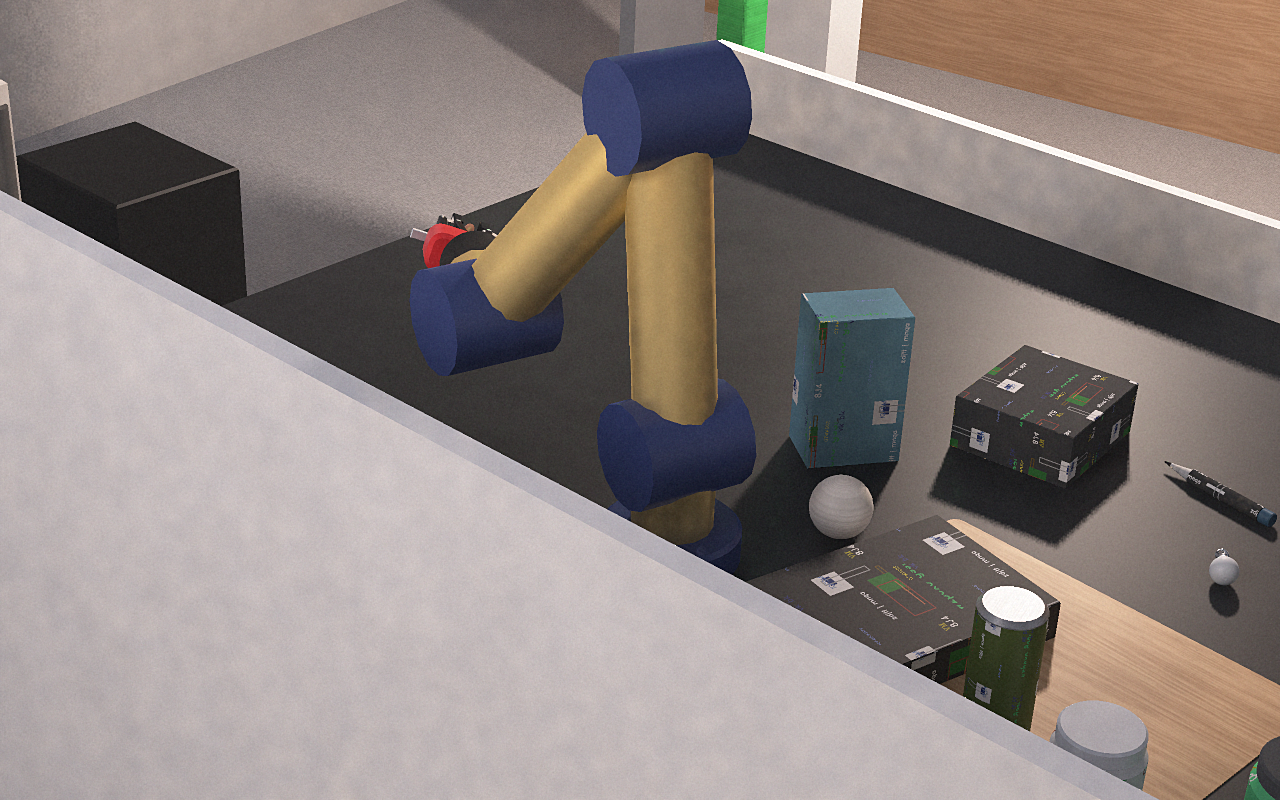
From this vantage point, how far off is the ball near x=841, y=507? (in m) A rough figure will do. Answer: 1.7
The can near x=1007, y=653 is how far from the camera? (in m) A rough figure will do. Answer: 1.5
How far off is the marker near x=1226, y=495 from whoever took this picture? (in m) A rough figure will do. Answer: 1.9
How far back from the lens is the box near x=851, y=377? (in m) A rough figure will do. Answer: 1.8
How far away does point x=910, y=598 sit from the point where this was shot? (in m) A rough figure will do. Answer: 1.6
